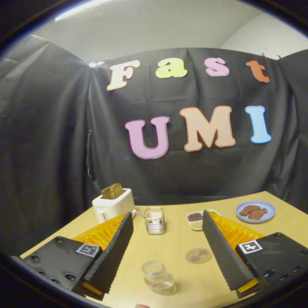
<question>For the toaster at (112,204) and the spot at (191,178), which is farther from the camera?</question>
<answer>The spot at (191,178)</answer>
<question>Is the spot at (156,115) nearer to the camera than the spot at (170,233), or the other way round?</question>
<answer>The spot at (170,233)</answer>
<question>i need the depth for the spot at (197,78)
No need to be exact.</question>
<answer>32 in</answer>
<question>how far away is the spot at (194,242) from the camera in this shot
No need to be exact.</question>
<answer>16 in</answer>
